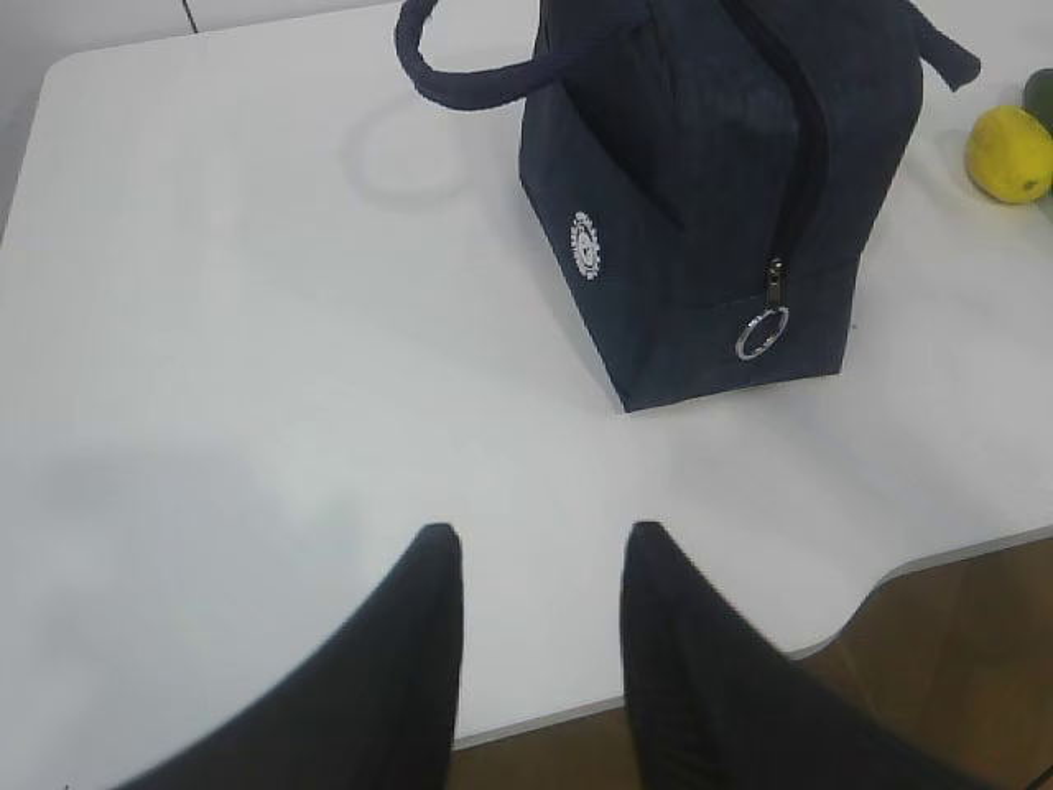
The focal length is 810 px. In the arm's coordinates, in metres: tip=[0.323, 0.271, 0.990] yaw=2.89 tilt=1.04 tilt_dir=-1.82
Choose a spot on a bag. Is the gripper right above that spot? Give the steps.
Bag: pixel (708, 198)
Going straight down, the gripper lands: below the image
Offset right in the image ≈ 0.065 m
Offset up in the image ≈ 0.198 m
Image right, in the arm's axes = (cos(yaw), sin(yaw)) = (cos(2.89), sin(2.89)) = (-0.969, 0.249)
Image up, in the arm's axes = (-sin(yaw), cos(yaw)) = (-0.249, -0.969)
Move = offset right · image right + offset up · image up = 0.065 · (-0.969, 0.249) + 0.198 · (-0.249, -0.969) = (-0.112, -0.176) m
Goal = tip + move = (0.323, 0.271) + (-0.112, -0.176) = (0.211, 0.095) m
Length of the move = √((-0.112)² + (-0.176)²) = 0.209 m
Lined up (within 0.02 m)? 0.209 ≥ 0.02, so no
